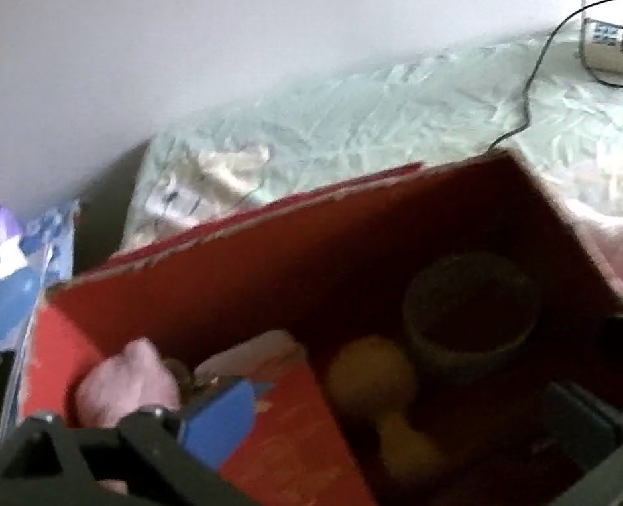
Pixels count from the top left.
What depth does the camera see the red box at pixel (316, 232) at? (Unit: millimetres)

277 millimetres.

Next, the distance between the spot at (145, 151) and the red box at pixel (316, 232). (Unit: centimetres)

It's about 48.2 centimetres.

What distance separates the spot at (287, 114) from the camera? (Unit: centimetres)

I'd estimate 59.8 centimetres.

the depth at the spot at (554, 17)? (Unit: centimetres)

Roughly 59.8 centimetres from the viewpoint.

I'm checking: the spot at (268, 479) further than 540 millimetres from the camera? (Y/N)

N

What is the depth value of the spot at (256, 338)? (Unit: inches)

Roughly 12.8 inches.

